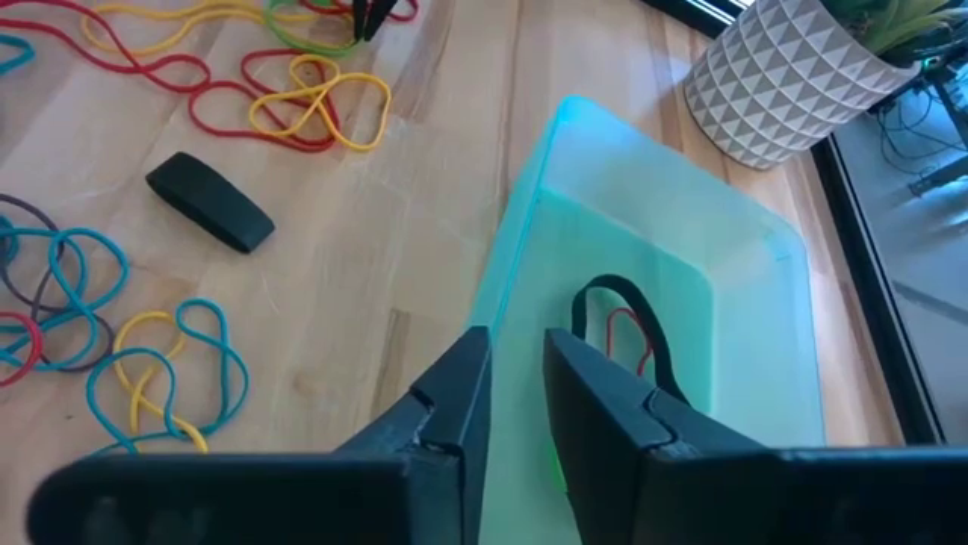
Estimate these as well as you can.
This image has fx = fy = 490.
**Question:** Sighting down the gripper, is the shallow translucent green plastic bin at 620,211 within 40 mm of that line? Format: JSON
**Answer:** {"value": false}

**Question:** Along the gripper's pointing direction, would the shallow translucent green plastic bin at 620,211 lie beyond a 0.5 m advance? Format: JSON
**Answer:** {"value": false}

